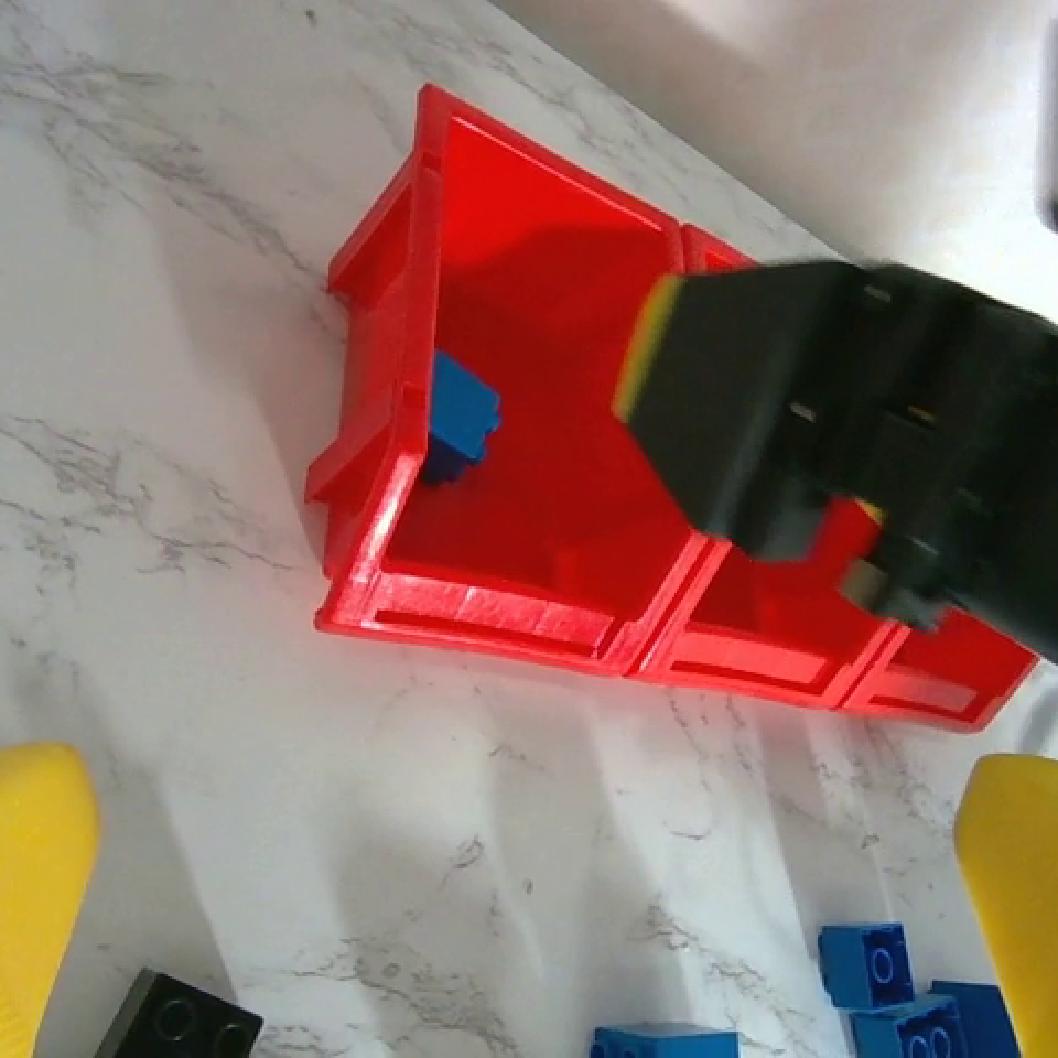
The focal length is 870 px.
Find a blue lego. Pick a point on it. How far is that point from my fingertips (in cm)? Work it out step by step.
Where the fingertips would meet: pixel (525, 794), depth ≈ 9.5 cm
Blue lego: pixel (865, 964), depth ≈ 35.4 cm
Ahead = object depth - fingertip depth = 35.4 - 9.5 = 25.9 cm
Right of the fingertips ≈ 14.3 cm
Down from the fingertips ≈ 15.2 cm
Distance = √(ahead² + right² + down²) = √(25.9² + 14.3² + 15.2²) = 33.3 cm
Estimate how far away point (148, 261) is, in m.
0.30
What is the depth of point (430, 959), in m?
0.28
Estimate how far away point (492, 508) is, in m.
0.35
